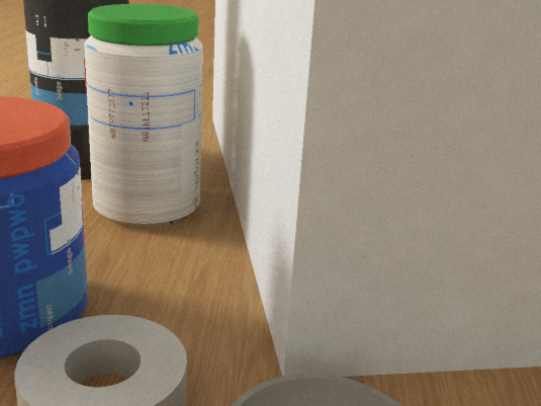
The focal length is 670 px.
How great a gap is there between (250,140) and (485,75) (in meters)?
0.173

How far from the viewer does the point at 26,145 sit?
27.7cm

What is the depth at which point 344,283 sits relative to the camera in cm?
29.3

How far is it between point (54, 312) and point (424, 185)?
0.179 meters

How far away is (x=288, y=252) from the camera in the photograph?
0.962ft

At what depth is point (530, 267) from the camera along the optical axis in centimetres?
30.5

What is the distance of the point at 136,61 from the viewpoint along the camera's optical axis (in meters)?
0.389

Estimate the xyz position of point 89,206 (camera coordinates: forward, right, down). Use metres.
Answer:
(0.467, -0.128, 0.002)

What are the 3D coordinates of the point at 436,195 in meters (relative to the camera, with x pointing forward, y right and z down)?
(0.282, 0.070, -0.003)

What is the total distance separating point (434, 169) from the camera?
0.276 meters

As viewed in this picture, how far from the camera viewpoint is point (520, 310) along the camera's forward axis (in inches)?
12.39

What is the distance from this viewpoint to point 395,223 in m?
0.284

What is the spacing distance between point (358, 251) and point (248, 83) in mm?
165

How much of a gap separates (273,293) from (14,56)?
0.681 m

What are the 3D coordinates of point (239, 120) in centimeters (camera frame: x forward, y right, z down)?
(45.8, -2.2, -5.7)

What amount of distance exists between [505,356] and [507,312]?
2.6cm

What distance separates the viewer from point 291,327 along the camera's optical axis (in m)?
0.298

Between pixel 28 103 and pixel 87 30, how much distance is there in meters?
0.157
